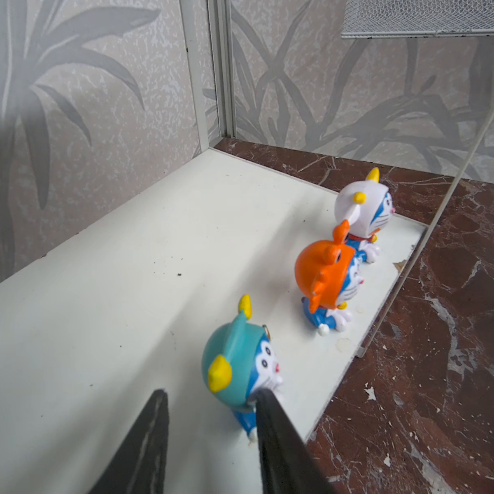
Query: If the arm slides the orange-headed figurine at x=327, y=261 to the left in the image, does that move it toward or away from the teal-hooded figurine at x=240, y=366?
Result: toward
Query: Seen from the reverse side of a transparent slide of this photo, which side of the orange-headed figurine at x=327, y=261 is the teal-hooded figurine at x=240, y=366 on: right or left?
Result: right
Query: If a scanner read this picture from top to bottom, which of the orange-headed figurine at x=327, y=261 or the teal-hooded figurine at x=240, y=366 would get scanned last?
Result: the teal-hooded figurine
Query: Cutting away the image from the bottom up, is the teal-hooded figurine at x=240, y=366 gone before the orange-headed figurine at x=327, y=261?
Result: yes
